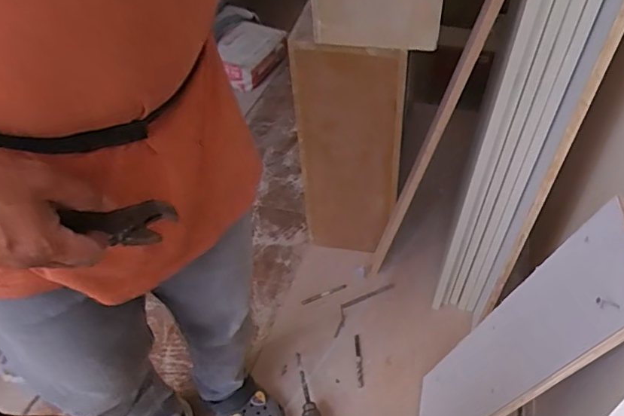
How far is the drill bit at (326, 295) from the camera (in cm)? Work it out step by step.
Edges: (301, 303), (347, 285)
True span: about 13.1 cm
Span in the image = sqrt((347 - 301)^2 + (303 - 285)^2) = 49 px
Focal length: about 480 px
Distance = focal length * true span / span in the image = 480 * 13.1 / 49 = 128.3 cm
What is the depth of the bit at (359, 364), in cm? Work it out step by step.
Edges: (357, 334), (361, 388)
True span: about 13.0 cm
Span in the image = sqrt((361 - 357)^2 + (388 - 334)^2) = 54 px
Distance = focal length * true span / span in the image = 480 * 13.0 / 54 = 115.6 cm
